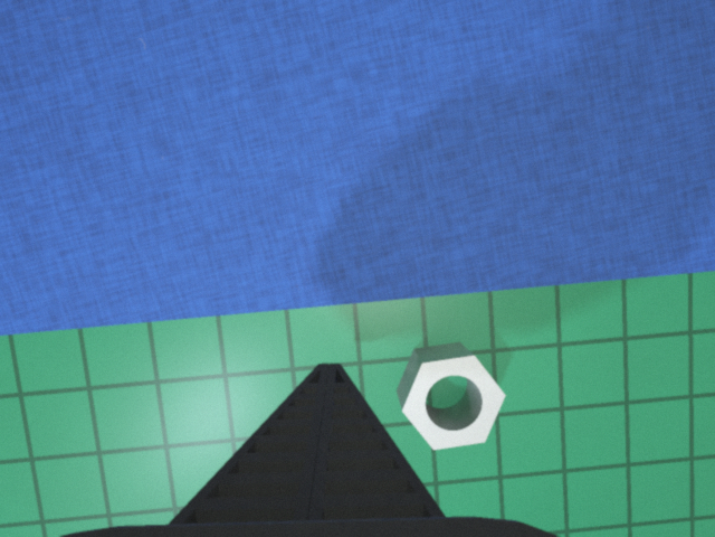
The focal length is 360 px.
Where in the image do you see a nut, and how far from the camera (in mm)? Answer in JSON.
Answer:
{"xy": [455, 417], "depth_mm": 162}

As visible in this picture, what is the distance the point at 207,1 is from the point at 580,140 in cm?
17.8

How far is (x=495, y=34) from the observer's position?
159 mm

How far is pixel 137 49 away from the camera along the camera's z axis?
156mm

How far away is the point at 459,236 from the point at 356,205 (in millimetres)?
50

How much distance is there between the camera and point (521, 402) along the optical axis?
0.173m

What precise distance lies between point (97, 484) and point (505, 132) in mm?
255

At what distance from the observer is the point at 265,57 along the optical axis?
15.8 centimetres

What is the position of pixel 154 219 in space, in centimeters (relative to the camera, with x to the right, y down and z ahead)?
(-9.3, -2.2, 16.2)

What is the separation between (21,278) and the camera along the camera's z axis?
163 millimetres

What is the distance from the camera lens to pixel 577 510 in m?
0.178

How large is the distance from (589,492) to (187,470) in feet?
0.652

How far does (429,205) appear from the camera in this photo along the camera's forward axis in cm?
16.5

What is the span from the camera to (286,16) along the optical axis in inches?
6.16

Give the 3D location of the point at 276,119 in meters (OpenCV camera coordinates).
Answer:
(-0.036, -0.067, 0.160)
